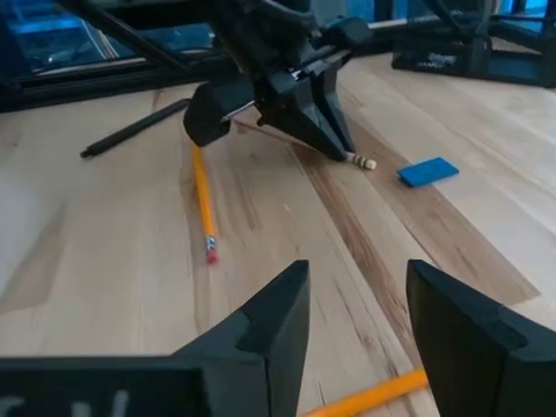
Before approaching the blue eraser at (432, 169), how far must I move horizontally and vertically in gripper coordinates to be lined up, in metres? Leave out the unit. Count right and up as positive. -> [0.073, -0.022]
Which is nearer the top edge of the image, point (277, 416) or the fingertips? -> the fingertips
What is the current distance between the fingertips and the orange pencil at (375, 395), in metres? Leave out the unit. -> 0.087
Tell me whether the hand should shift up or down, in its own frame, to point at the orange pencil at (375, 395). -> down
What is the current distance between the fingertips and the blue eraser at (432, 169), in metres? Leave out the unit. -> 0.214
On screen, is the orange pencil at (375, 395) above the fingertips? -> no
